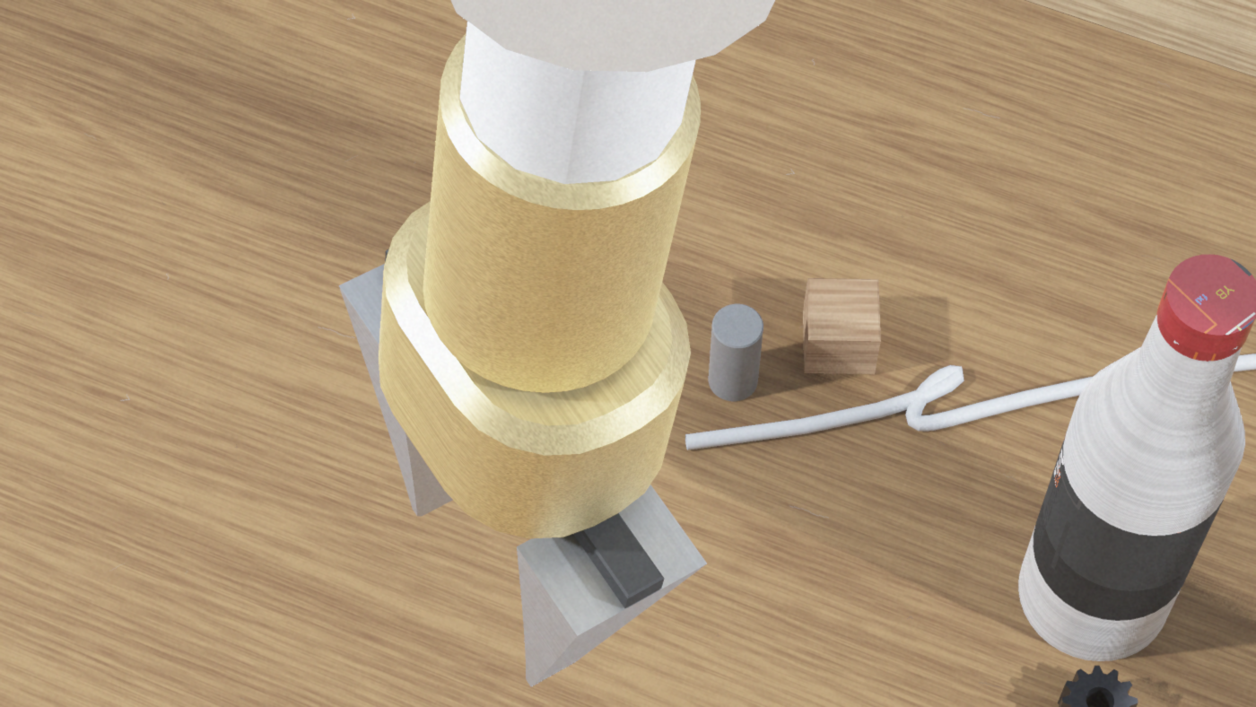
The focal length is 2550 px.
**distance from camera to the cylinder at (735, 352)? A rough figure will do. Reply in plain English.**
The distance between the lens and the cylinder at (735, 352) is 102 cm.

**What distance is the cube at (841, 326) from the camera at? A rough figure will do. Reply in plain English.**
Looking through the camera, the cube at (841, 326) is about 104 cm away.

**I want to know how far the bottle at (1142, 471) is from the camera. A rough figure will do. Reply in plain English.**
Along the camera's viewing axis, the bottle at (1142, 471) is 87 cm out.

**Depth of the point at (992, 28) from the viewer? A rough figure will do. Reply in plain English.**
The point at (992, 28) is at a depth of 115 cm.

